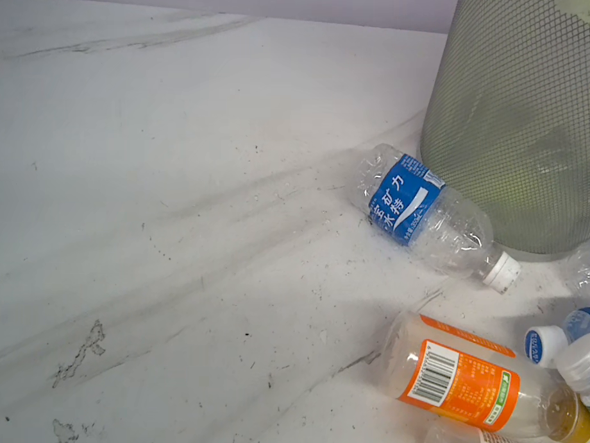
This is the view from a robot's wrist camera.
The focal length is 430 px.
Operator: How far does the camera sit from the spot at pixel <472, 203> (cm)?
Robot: 36.4 centimeters
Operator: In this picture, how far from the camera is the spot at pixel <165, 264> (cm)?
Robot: 38.3 centimeters
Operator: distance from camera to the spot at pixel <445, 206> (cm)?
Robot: 35.2 centimeters
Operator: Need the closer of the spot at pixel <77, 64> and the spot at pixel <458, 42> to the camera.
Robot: The spot at pixel <458, 42>
